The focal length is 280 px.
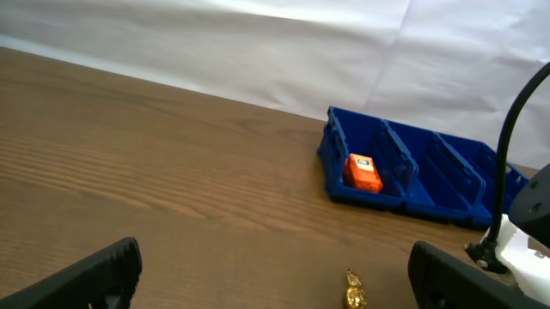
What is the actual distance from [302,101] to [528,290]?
464mm

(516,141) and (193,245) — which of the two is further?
(516,141)

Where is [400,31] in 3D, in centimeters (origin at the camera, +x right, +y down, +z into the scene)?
(24.1, -22.8, 50.8)

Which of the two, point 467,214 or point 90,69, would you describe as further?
point 90,69

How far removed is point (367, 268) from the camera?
31.2 cm

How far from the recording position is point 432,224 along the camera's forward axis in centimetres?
40.5

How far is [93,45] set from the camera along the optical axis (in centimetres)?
56.8

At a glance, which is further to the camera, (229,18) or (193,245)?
(229,18)

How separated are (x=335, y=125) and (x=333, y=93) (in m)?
0.185

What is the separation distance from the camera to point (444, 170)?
441 millimetres

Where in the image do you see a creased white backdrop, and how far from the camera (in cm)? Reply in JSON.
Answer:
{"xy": [257, 51], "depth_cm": 54.6}

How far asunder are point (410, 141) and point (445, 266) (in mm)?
476

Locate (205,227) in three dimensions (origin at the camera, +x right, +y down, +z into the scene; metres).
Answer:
(-0.070, 0.081, 0.308)

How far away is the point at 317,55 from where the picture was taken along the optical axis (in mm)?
539

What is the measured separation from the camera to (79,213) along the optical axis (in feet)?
0.941

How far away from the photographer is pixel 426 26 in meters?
0.502

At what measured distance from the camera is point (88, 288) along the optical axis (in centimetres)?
7.6

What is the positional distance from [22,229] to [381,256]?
1.233 feet
